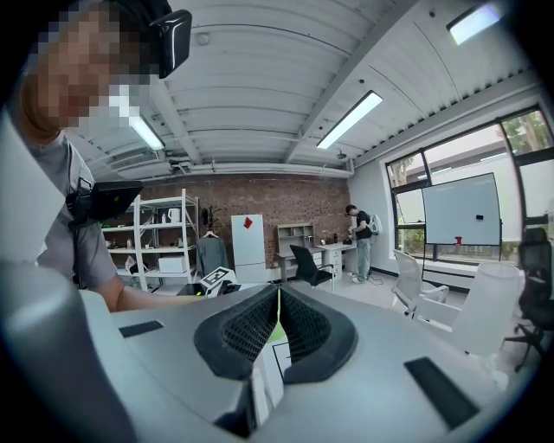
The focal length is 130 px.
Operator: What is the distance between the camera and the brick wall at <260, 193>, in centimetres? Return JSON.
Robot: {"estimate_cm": 317.9}
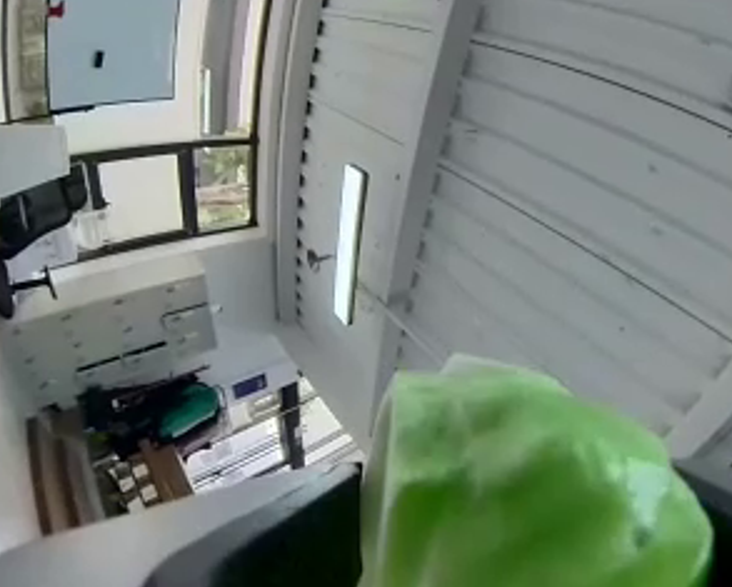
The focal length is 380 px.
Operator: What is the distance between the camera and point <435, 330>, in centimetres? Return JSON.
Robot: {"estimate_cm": 268.4}
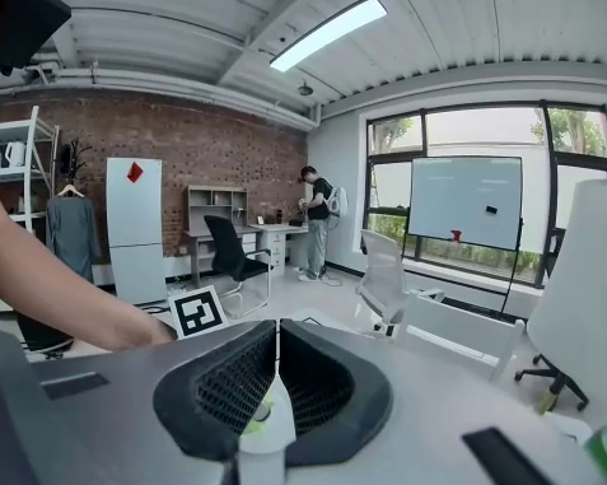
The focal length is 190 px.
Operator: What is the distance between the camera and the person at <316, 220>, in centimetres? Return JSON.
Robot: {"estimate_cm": 289.3}
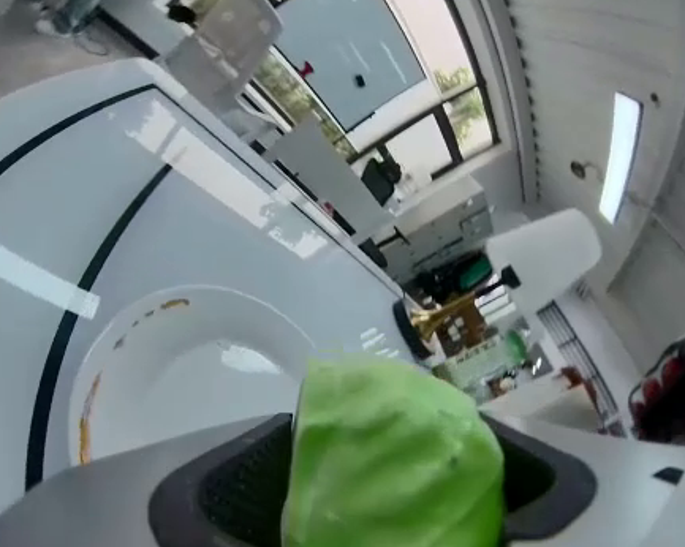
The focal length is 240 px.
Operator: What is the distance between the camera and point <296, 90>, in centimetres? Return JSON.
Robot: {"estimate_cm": 224.6}
